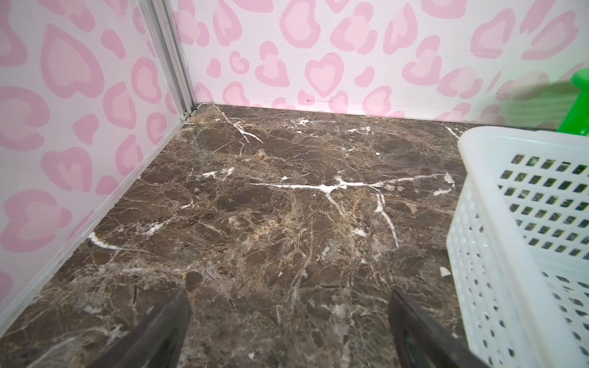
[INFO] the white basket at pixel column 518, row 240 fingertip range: 11.8 cm.
